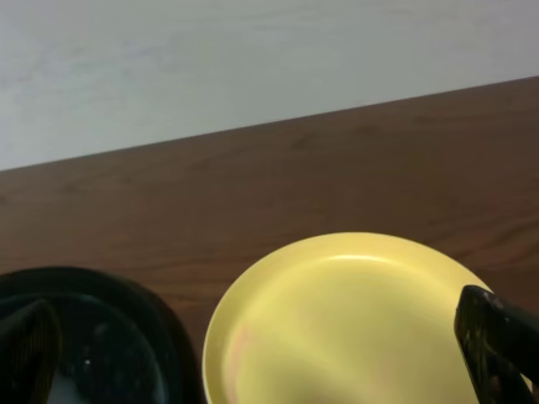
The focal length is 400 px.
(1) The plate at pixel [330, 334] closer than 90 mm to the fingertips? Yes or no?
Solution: No
